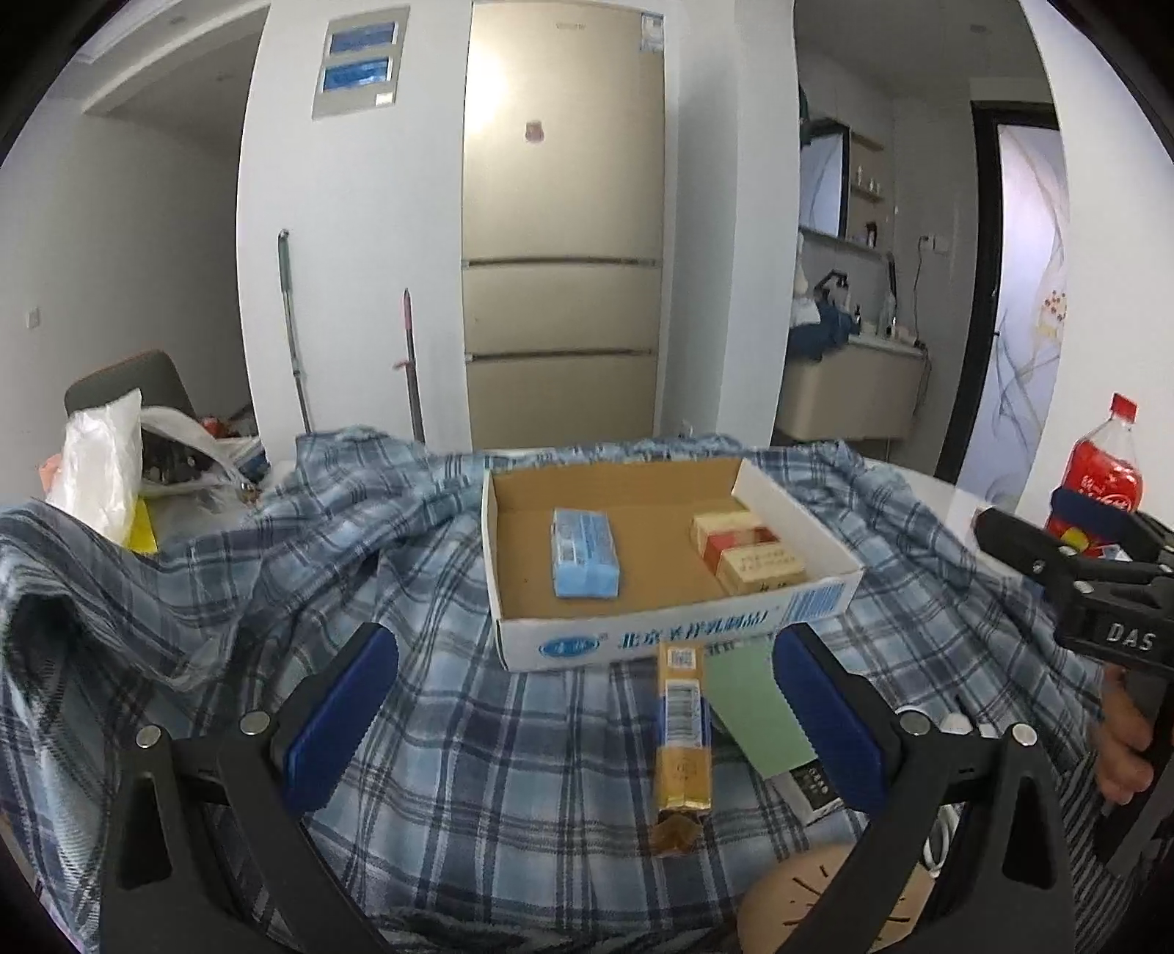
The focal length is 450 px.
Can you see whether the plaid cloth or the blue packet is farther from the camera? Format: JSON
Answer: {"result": "blue packet"}
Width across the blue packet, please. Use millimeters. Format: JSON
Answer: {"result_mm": 42}
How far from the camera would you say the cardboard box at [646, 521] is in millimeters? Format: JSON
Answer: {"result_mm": 380}
